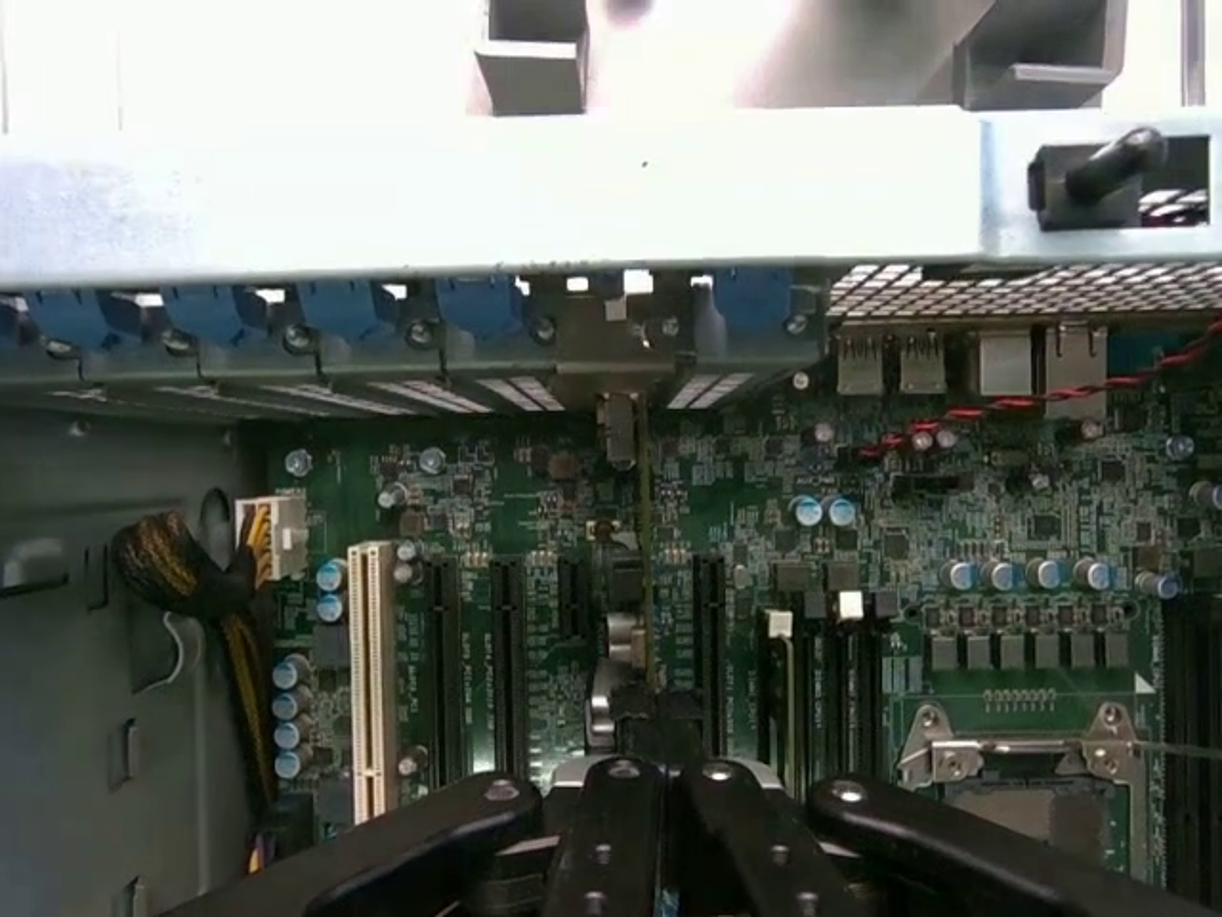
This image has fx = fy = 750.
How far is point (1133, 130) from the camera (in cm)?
8.0
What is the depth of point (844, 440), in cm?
22.9
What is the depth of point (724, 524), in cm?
23.0
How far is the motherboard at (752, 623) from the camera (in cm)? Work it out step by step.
Physical size ≈ 27.3 cm
Edges: (278, 614), (1163, 632)
Apparent size = √((1163 − 278)² + (632 − 614)²) = 885 px
Depth = focal length × physical size / apparent size = 750 × 27.3 / 885 = 23.1 cm
